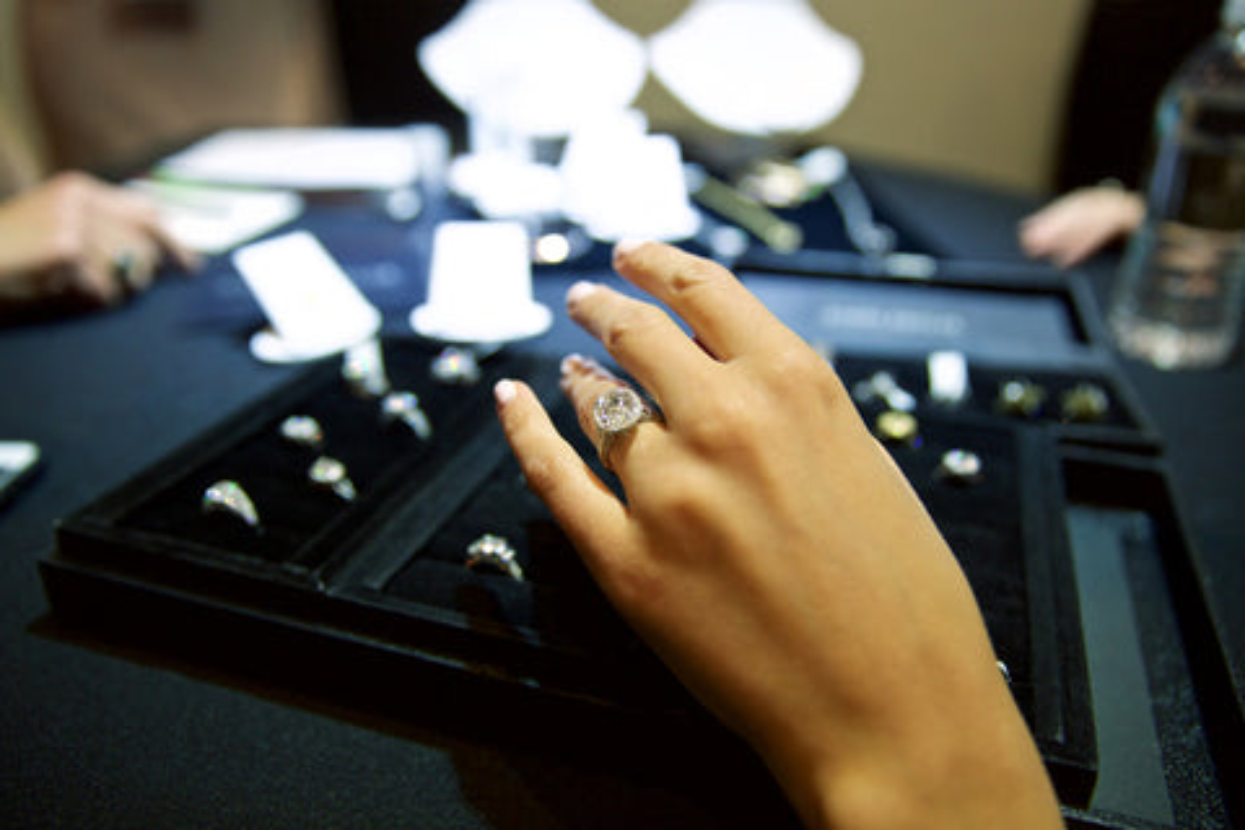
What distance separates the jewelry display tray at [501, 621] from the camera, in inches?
13.1 inches.
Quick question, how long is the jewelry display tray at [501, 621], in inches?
13.8 inches.
